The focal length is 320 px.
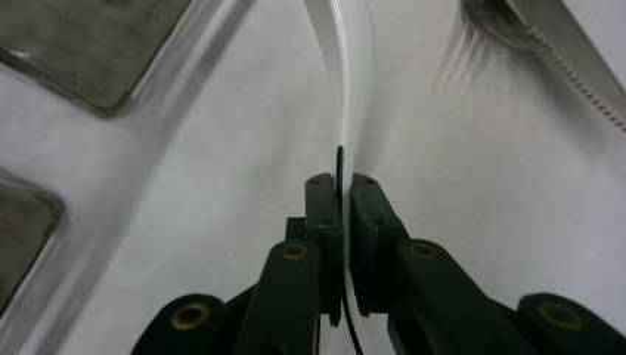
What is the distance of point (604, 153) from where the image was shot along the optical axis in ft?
0.458

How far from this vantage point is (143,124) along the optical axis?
13.5 cm

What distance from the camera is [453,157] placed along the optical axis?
13.7 centimetres

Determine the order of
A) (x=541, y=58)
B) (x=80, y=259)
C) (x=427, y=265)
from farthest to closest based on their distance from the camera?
(x=541, y=58)
(x=80, y=259)
(x=427, y=265)

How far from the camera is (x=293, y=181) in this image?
133 millimetres

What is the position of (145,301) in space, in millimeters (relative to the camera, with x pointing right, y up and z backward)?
(-65, -47, -123)

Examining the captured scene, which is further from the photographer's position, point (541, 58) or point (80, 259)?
point (541, 58)

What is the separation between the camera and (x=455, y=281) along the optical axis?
0.195 ft

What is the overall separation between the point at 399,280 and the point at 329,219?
2.1cm

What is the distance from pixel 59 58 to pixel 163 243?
72 millimetres

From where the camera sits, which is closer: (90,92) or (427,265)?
(427,265)

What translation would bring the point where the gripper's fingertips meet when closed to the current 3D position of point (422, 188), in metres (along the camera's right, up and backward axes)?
(0.037, 0.003, -0.021)

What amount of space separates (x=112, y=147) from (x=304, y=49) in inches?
3.63

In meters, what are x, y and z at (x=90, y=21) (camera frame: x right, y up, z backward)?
(-0.071, 0.050, -0.101)

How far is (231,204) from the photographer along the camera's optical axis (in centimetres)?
13.1

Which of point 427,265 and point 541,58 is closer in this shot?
point 427,265

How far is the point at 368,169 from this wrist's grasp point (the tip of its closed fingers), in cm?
2.8

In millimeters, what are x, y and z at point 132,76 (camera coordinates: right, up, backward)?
(-74, 42, -130)

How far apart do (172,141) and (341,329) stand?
9.9 centimetres

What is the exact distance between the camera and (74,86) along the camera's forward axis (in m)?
0.109

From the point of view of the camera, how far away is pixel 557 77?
0.145 m

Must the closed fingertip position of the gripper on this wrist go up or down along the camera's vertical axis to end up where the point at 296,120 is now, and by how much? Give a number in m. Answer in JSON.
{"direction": "up", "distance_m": 0.032}

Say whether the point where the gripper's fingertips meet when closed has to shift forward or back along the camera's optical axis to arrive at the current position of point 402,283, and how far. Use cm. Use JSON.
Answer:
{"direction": "back", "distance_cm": 4.8}

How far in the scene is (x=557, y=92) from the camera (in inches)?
5.67

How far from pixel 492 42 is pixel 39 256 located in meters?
0.211

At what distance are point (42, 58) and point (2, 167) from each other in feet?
0.218

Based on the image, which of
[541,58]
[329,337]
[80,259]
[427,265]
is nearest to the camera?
[427,265]
